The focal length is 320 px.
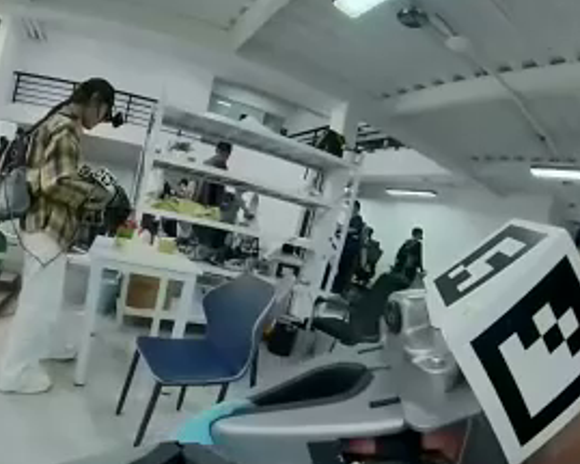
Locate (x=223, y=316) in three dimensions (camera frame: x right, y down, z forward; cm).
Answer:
(-31.2, 40.7, 153.1)

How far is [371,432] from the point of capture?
0.424 ft

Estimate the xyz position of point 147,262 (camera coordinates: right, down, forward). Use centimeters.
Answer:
(-72.5, 14.6, 157.0)

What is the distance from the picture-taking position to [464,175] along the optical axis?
17.008 feet

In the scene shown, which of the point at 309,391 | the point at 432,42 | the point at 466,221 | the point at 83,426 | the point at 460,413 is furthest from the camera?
the point at 466,221

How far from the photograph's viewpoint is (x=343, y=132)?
3770mm

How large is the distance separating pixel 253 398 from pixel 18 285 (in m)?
3.185

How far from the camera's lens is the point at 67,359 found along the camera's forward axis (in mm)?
1570

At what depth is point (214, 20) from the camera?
113.47 inches

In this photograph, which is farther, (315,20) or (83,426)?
(315,20)

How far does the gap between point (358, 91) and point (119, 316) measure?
3.527 meters

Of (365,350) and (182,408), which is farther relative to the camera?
(182,408)

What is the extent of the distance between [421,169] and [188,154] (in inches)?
180.92

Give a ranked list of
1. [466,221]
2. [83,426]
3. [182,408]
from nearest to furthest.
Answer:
[83,426], [182,408], [466,221]

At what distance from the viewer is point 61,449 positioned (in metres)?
0.903

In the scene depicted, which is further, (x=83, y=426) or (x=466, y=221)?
(x=466, y=221)

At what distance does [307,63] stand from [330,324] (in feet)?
8.705

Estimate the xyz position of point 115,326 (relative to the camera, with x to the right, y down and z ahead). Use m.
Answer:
(-1.396, 0.768, 2.310)

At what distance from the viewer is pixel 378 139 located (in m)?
6.835

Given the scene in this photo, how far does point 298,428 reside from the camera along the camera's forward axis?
0.458ft

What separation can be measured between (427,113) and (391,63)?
36.13 inches

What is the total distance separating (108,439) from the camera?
1092mm

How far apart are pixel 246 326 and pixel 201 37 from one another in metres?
2.786
